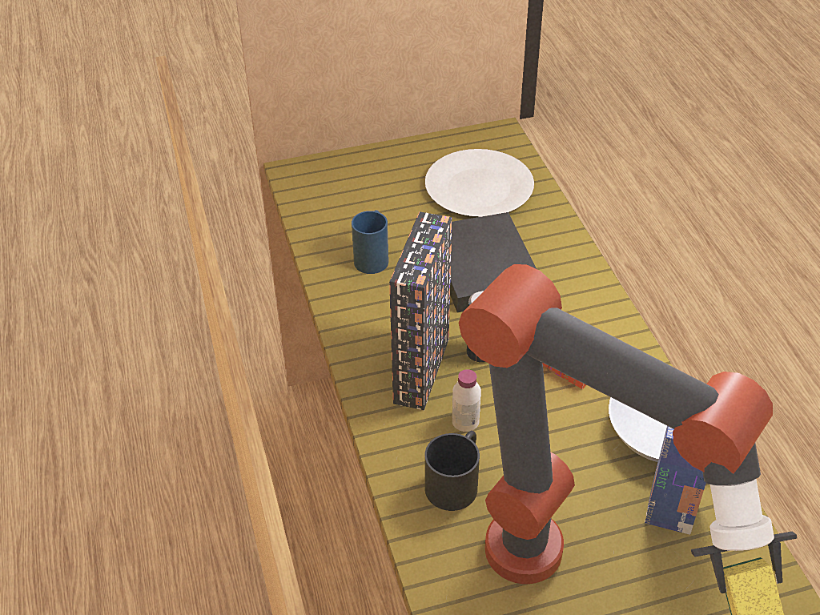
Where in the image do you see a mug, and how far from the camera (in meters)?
[452,462], 1.759 meters

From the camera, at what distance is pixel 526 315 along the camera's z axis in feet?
4.267

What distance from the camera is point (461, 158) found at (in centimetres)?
234.5

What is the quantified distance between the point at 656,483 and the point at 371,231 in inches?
30.88

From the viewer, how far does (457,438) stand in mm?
1713

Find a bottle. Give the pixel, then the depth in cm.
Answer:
(466, 401), 177.1 cm

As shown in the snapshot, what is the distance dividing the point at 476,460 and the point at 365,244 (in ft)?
1.757

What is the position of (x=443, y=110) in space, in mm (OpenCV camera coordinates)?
(74, -437, 2407)

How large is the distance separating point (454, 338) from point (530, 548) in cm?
50.0

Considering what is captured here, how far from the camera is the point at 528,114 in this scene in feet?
12.237

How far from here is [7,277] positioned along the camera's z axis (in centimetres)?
319.2

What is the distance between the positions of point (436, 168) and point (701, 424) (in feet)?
3.729

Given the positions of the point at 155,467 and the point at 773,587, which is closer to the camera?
the point at 773,587

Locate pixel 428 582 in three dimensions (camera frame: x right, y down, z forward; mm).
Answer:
(27, 412, 1622)

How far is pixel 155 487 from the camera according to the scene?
8.692 feet

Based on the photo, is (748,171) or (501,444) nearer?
(501,444)

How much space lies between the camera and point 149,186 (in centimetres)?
349.2

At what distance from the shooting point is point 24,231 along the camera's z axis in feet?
10.954
